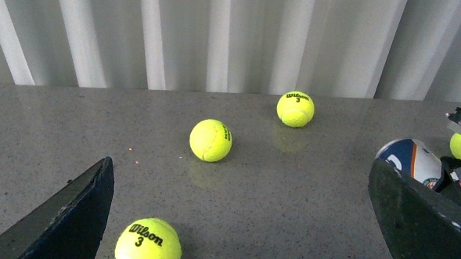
(1) Looking down the gripper's axis, how far ahead of the tips is the ball @ 149,252? A rough figure will do. Say it as you would aloud.
Solution: One hundred fifteen millimetres
(2) How far left or right should I steer the arm to line up with the ball @ 149,252? A rough figure will do. Say it as you would aloud.
Solution: Sixty-nine millimetres left
(3) In the gripper's own coordinates, how far up or down is the ball @ 149,252 from its approach axis? A rough figure will do. Say it as you would aloud.
Solution: Two hundred eight millimetres down
